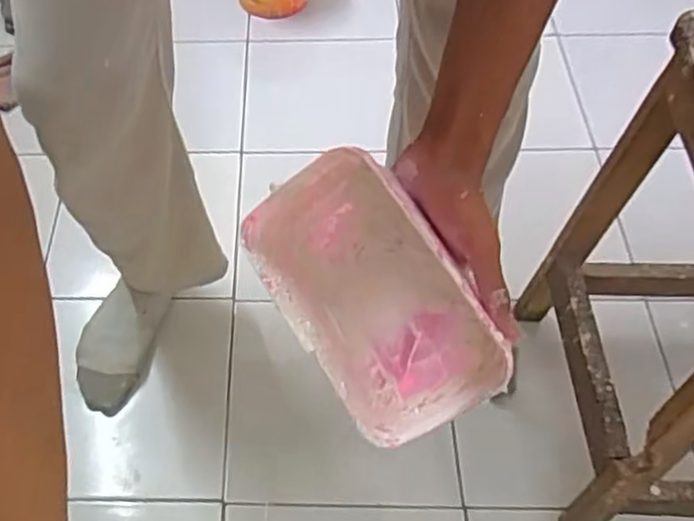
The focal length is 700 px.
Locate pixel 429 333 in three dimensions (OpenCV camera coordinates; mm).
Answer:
(58, 53, 516)

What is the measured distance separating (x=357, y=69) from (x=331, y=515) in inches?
36.13

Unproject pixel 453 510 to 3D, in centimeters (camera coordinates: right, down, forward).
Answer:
(13.1, 31.4, 90.3)

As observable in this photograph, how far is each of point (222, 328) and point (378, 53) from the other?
73.2 cm

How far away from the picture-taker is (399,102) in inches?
31.32

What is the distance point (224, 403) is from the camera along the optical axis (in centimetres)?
95.7

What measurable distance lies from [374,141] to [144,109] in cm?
82.0

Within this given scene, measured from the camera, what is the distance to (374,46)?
4.817ft

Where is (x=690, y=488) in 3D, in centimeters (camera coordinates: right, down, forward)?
(36.2, 24.3, 79.5)

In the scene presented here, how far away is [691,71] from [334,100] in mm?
904

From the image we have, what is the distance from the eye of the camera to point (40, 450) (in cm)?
33.3

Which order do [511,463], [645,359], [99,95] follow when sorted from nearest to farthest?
[99,95]
[511,463]
[645,359]

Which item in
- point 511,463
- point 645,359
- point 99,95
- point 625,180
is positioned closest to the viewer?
point 99,95

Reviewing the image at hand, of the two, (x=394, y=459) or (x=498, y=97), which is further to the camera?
(x=394, y=459)

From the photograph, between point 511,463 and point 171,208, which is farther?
point 511,463

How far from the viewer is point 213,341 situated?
1.003 meters

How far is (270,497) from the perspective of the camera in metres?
0.892

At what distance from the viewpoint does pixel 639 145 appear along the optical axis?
29.55 inches

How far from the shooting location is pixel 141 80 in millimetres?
644

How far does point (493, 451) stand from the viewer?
0.928 metres

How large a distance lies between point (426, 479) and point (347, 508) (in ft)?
0.356

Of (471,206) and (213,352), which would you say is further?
(213,352)

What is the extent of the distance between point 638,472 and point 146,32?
632 millimetres
